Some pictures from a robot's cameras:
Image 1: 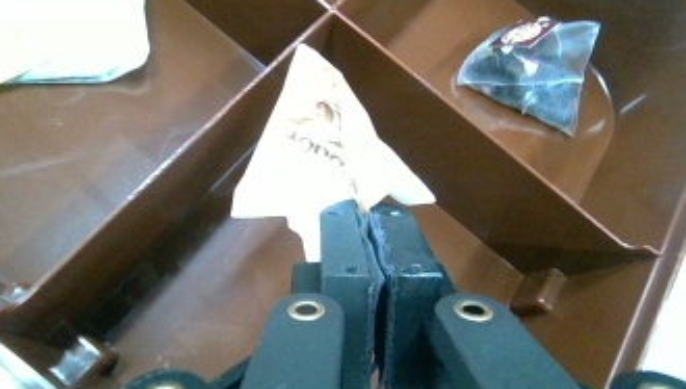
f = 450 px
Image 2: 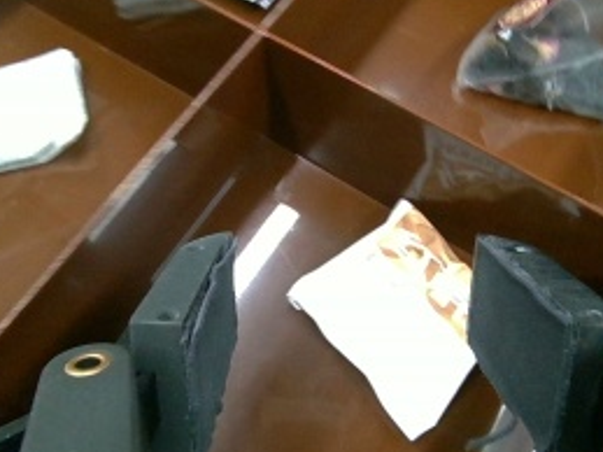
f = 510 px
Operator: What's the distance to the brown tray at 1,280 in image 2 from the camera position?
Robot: Around 15.3 cm.
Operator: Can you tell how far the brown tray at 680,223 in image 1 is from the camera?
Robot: Around 13.8 cm.
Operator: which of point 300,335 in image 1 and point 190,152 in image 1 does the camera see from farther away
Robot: Point 190,152 in image 1.
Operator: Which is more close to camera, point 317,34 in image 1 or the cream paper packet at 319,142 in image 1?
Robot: The cream paper packet at 319,142 in image 1.
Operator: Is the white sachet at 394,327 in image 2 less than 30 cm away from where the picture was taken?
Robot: Yes.
